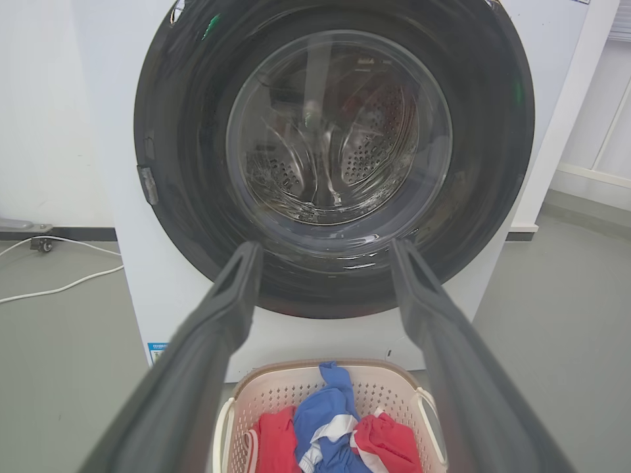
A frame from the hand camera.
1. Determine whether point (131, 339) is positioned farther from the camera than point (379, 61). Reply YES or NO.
YES
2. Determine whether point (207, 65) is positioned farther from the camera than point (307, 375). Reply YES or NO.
NO
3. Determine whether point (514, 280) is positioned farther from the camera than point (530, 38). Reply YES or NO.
YES
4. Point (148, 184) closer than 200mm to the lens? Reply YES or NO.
NO
